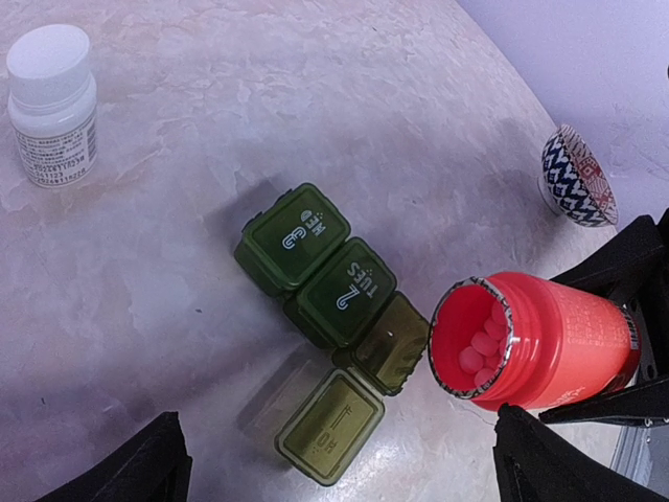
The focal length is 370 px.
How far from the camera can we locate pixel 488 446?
179 mm

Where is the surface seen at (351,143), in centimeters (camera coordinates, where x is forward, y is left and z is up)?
(21.3, -1.0, 6.4)

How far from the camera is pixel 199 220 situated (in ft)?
0.483

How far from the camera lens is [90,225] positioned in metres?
0.122

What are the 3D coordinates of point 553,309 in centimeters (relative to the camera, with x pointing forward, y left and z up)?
(10.5, -7.1, -1.9)

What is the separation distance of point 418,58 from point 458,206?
0.170m

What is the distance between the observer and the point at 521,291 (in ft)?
0.364

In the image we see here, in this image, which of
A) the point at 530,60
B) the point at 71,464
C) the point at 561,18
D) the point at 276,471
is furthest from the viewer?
the point at 530,60

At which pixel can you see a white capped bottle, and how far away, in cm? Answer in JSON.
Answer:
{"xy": [51, 105], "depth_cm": 8.4}

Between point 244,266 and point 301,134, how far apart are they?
0.294 feet

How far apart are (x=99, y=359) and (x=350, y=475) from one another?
0.357ft

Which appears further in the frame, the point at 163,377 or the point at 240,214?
the point at 240,214

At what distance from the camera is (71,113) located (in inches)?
3.64

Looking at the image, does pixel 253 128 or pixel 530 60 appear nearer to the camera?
pixel 253 128

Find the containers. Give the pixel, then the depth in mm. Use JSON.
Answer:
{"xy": [345, 294], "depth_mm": 139}

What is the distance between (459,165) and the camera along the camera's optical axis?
0.267m

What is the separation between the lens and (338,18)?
0.273 meters

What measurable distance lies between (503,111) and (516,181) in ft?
0.379

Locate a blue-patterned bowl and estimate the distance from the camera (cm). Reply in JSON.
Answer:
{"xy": [577, 178], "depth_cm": 27.5}

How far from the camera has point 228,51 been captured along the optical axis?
193 millimetres

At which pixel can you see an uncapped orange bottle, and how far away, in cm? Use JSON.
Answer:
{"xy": [544, 339], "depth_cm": 10.2}
